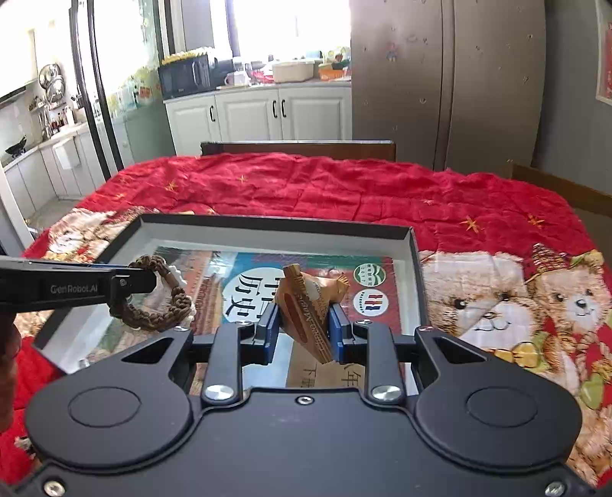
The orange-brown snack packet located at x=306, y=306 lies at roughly 126 millimeters from the camera.
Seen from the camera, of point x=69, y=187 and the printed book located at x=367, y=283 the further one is point x=69, y=187.
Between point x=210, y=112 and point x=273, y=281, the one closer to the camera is point x=273, y=281.
